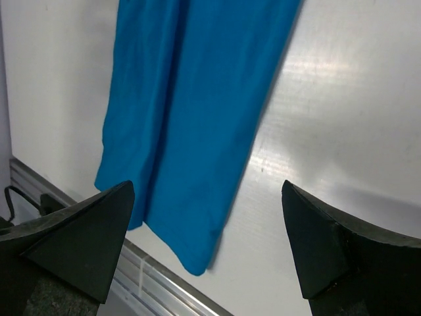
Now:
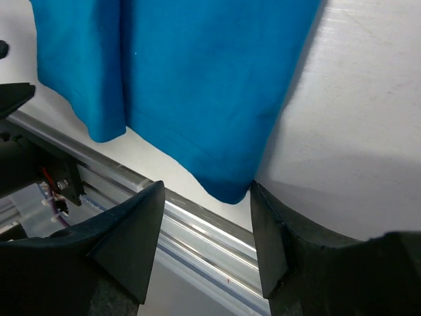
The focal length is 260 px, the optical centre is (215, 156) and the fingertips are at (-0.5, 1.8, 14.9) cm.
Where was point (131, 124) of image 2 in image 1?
[148, 222]
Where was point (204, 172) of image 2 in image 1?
[182, 254]
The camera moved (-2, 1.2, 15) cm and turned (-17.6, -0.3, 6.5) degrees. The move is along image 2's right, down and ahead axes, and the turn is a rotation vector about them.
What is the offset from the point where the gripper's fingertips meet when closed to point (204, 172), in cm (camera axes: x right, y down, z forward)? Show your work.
Match in image 1: (182, 254)
Lens distortion: small, but the point shifts too little to triangulate reliably
Depth ≈ 15.8 cm
Right of the camera = (x − centre x) × depth ÷ focal length = (204 − 215) × 15.8 ÷ 260 = -0.7 cm
Down from the camera = (y − centre y) × depth ÷ focal length = (172 − 156) × 15.8 ÷ 260 = 1.0 cm
From the fingertips = (right, down, depth) − fingertips = (-0.7, 1.0, 15.8) − (-0.5, 1.8, 14.9) = (-0.2, -0.8, 0.9) cm
Would the fingertips close on that exact spot? maybe
